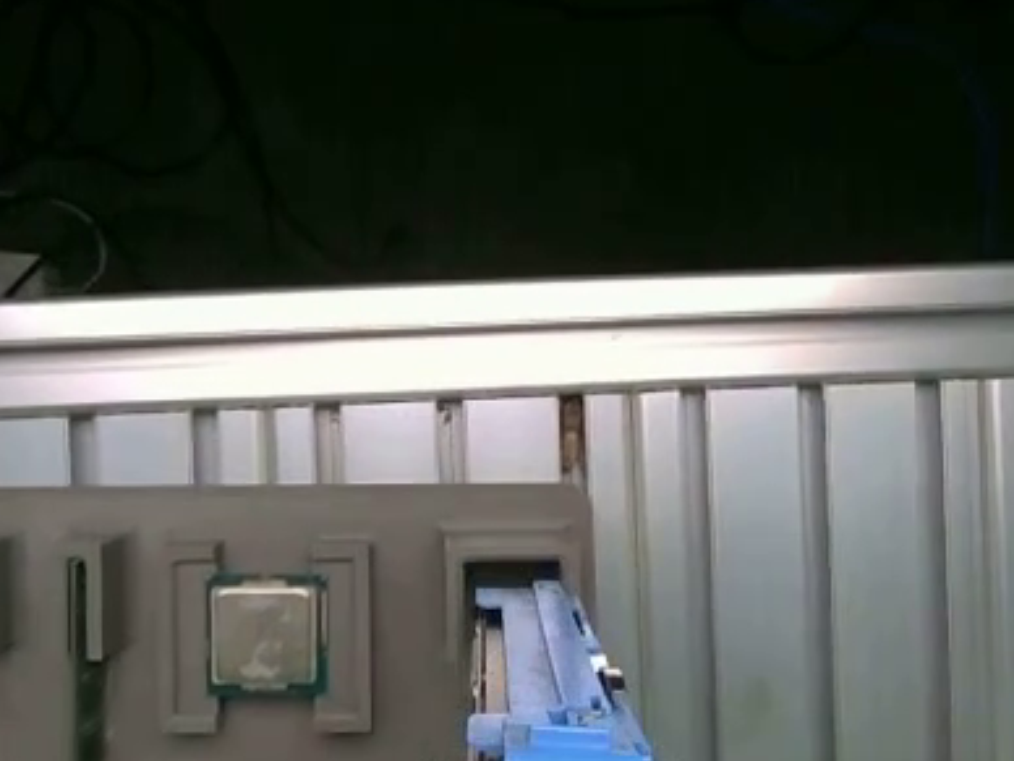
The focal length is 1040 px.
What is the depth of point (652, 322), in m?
0.34
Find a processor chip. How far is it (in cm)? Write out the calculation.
Location: (267, 615)
Edges: (266, 576), (266, 691)
Size in pixels = 691 − 576 = 115 px
Physical size ≈ 3.5 cm
Depth = focal length × physical size / size in pixels = 1040 × 3.5 / 115 = 31.7 cm
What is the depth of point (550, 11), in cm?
115.8
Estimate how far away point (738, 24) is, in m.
1.16
